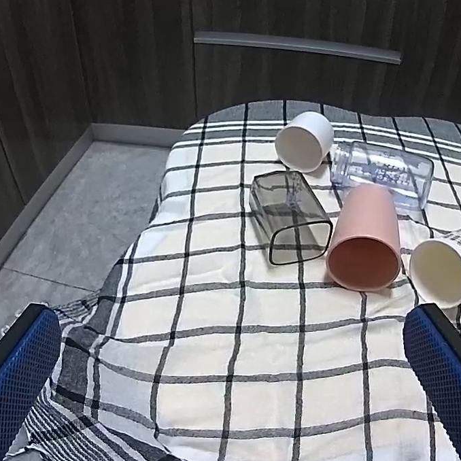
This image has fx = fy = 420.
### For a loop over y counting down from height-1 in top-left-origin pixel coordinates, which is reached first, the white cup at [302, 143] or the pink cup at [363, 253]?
The pink cup.

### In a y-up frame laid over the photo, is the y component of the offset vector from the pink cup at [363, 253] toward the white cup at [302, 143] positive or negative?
Positive.

